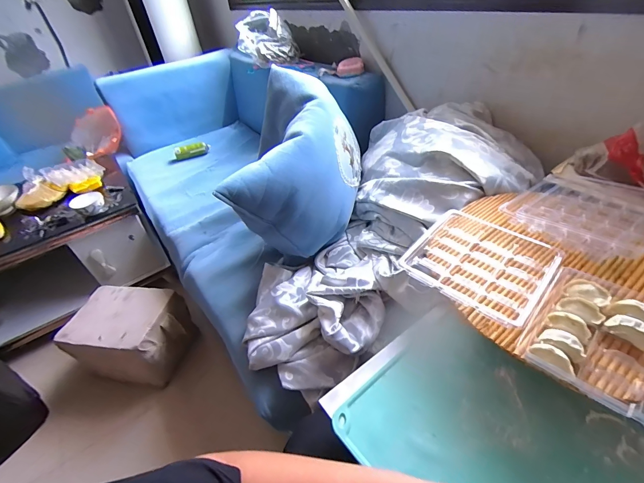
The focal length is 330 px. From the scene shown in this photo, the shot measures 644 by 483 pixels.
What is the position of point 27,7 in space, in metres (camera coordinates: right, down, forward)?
(-1.661, -1.323, 1.858)

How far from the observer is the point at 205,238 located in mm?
1220

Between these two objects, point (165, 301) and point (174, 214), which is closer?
point (165, 301)

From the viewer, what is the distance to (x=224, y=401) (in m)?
1.277

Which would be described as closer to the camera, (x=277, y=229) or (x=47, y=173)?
(x=277, y=229)

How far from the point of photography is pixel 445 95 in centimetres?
111.6

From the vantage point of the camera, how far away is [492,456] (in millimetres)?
471

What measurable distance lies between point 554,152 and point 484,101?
10.18 inches

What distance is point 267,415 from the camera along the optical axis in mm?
737

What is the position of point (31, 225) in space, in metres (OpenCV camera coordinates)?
(-1.161, -0.063, 1.317)

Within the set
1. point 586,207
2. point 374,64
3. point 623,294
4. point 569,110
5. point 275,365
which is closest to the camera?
point 623,294

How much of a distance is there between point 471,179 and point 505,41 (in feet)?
1.530

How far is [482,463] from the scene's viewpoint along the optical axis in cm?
46.6

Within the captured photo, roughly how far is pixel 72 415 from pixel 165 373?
1.091 feet

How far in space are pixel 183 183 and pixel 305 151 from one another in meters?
0.907

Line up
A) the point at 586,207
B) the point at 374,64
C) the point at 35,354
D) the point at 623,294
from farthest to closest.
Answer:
1. the point at 35,354
2. the point at 374,64
3. the point at 586,207
4. the point at 623,294

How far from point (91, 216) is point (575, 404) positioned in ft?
5.107

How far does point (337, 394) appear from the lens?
562 mm

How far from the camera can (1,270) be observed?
1.268 m

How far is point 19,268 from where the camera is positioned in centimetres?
128.8

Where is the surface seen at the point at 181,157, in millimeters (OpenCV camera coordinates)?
(-736, -443, 1727)

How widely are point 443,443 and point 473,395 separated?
0.093 metres

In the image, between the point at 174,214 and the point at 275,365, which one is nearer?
the point at 275,365
